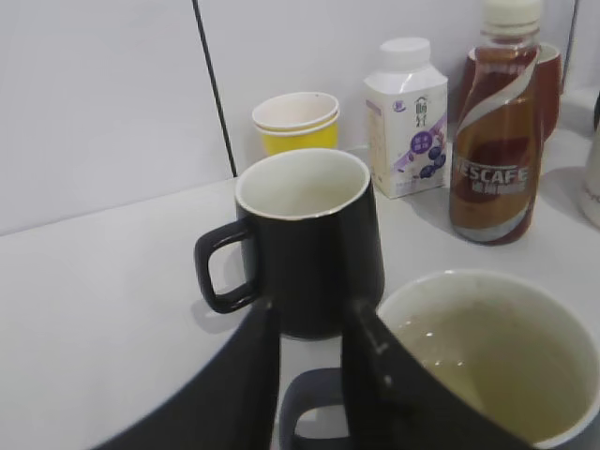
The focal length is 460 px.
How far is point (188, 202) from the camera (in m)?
0.434
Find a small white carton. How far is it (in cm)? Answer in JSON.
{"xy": [406, 117], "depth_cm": 36.7}
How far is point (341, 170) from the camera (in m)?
0.291
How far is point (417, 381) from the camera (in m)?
0.079
